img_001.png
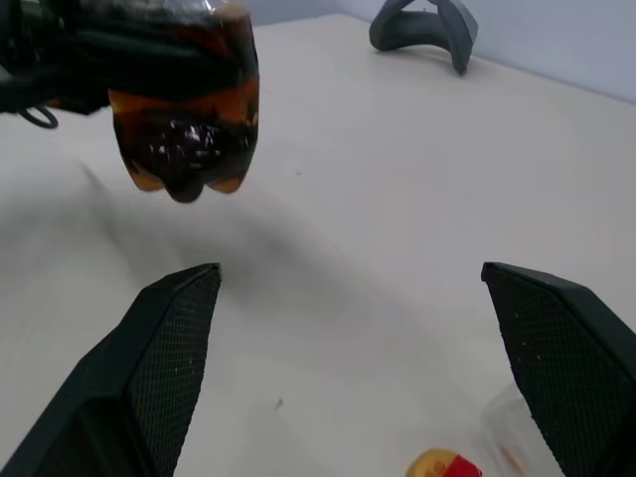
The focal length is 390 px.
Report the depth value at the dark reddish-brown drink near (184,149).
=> approximately 175 millimetres
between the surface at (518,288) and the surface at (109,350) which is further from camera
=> the surface at (518,288)
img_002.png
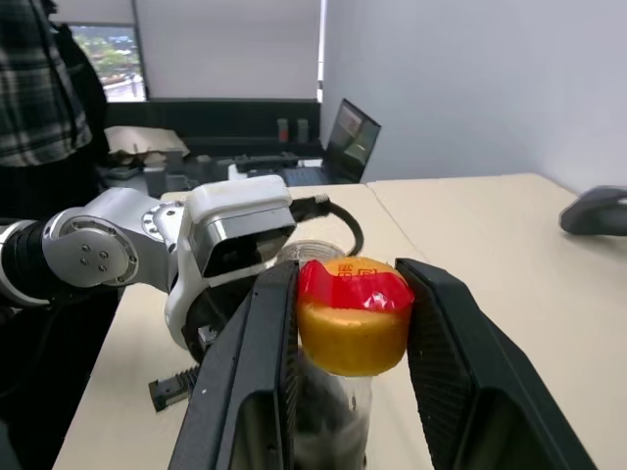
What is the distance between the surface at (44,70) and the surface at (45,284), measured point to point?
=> approximately 558 millimetres
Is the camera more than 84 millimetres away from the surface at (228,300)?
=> yep
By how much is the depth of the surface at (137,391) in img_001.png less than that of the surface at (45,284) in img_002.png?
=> 201 millimetres
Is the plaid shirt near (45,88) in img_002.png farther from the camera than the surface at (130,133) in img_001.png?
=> yep
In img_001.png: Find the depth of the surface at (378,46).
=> approximately 639 millimetres
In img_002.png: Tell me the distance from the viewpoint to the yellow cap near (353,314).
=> approximately 80 millimetres
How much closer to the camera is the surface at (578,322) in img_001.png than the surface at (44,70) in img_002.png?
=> 574 millimetres
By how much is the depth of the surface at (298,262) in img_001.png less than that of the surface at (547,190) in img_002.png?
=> 442 millimetres
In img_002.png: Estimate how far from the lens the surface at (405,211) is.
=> approximately 633 millimetres
